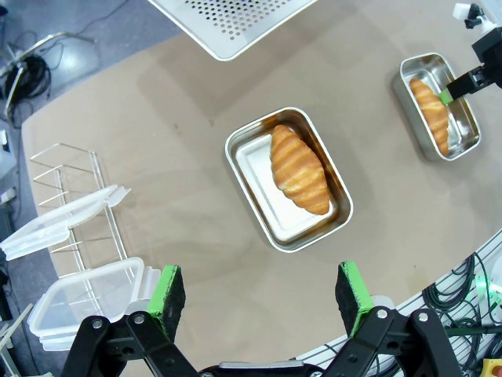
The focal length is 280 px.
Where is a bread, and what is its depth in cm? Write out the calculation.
Pixel: (296, 168)
Edges: (271, 144), (329, 204)
Apparent span = √((329 − 271)² + (204 − 144)²) = 83 px
Real span ≈ 12.1 cm
Depth = focal length × real span / apparent span = 280 × 12.1 / 83 = 40.8 cm
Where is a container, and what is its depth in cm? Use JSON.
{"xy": [292, 228], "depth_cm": 42.7}
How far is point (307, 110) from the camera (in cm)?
44.3
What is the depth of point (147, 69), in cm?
44.9
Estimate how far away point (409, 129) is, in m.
0.441
